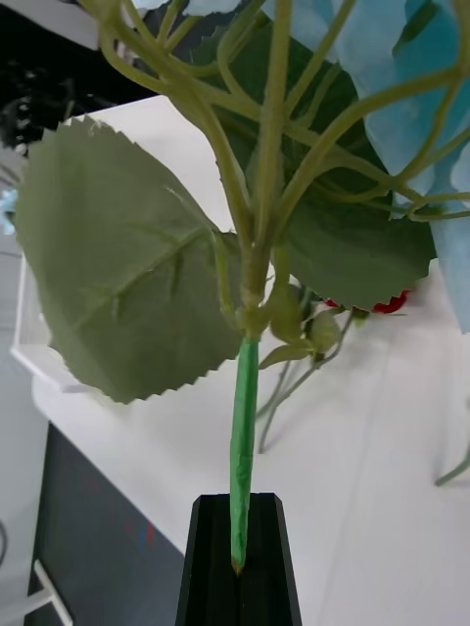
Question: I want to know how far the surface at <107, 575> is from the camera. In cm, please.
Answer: 219.6

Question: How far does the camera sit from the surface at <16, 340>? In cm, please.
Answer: 80.2

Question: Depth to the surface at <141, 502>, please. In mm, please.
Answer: 676

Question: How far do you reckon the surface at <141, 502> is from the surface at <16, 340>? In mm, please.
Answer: 422

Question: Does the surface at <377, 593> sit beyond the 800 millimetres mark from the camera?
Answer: No.

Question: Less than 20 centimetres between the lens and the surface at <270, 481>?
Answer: No.

